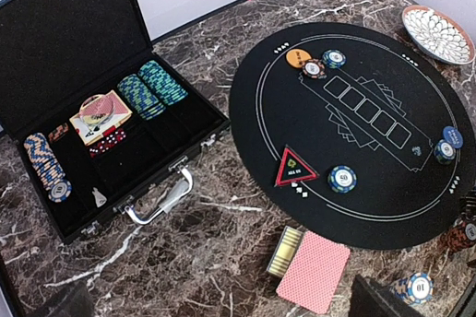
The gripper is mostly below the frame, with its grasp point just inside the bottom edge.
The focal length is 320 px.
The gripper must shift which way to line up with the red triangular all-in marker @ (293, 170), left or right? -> Looks like right.
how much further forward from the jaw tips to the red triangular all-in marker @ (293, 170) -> Approximately 0.33 m.
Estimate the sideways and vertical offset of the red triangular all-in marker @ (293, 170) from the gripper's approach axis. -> The gripper should go 0.11 m to the right and 0.14 m down.
